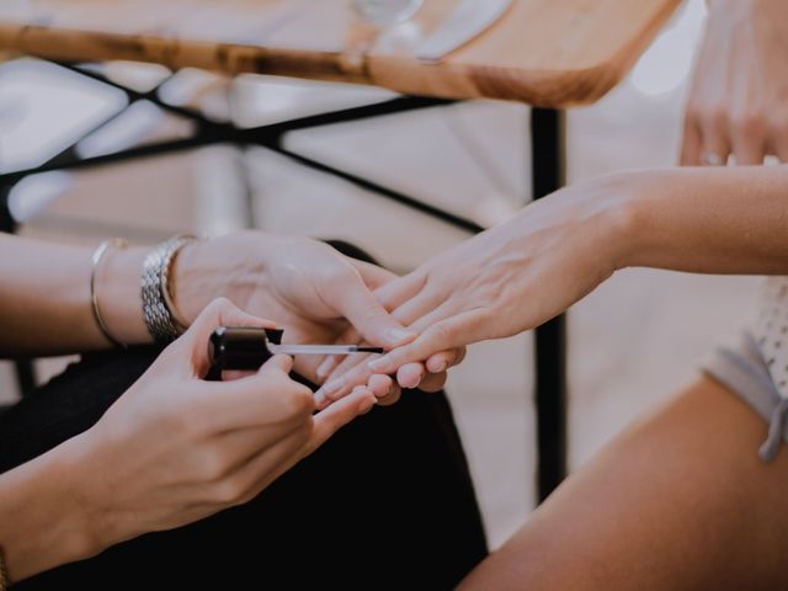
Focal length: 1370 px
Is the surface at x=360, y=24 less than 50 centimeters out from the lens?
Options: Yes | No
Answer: No
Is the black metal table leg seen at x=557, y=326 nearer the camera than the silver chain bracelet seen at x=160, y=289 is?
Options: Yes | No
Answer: No
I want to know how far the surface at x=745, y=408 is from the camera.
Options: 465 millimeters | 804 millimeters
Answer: 804 millimeters
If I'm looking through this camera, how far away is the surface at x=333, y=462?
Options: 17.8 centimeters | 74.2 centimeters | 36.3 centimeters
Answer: 74.2 centimeters
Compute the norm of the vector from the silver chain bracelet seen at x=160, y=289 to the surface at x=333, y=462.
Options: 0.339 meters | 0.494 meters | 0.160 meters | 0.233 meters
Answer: 0.160 meters
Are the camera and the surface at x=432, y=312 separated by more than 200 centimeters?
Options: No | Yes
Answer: No
